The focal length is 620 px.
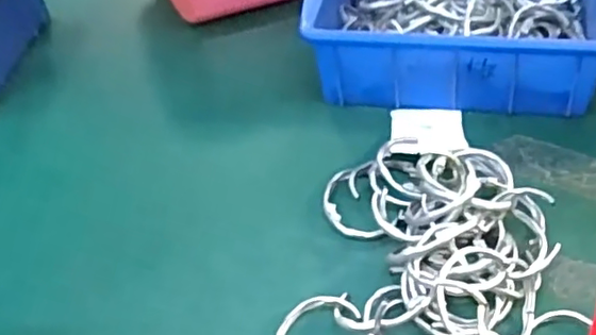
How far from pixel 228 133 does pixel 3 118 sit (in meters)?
0.194

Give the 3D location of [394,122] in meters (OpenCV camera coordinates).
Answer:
(0.080, -0.035, 0.507)

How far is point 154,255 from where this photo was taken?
463 millimetres

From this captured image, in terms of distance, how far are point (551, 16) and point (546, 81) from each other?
0.073 metres

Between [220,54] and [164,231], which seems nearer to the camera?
[164,231]

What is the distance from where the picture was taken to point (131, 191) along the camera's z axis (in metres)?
0.516

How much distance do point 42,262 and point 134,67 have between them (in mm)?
228

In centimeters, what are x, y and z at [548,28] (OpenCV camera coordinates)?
(21.0, -11.6, 50.9)

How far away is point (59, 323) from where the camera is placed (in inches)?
16.63

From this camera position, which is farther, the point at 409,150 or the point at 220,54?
the point at 220,54

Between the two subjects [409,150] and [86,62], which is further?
[86,62]

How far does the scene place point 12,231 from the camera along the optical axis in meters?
0.485

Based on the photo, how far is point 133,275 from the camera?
0.449 m

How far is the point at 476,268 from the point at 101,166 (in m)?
0.323

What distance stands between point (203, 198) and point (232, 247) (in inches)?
2.39

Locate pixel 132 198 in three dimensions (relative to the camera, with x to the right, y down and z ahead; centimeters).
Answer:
(-12.2, 2.7, 51.0)

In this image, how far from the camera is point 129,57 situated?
2.091ft

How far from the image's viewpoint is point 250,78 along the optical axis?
1.960 ft

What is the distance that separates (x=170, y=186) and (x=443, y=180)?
216 millimetres

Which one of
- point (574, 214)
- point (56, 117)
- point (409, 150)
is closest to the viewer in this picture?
point (574, 214)

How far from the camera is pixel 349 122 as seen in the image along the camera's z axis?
1.716 feet

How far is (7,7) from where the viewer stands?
623mm

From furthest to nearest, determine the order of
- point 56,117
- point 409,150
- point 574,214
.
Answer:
point 56,117 → point 409,150 → point 574,214
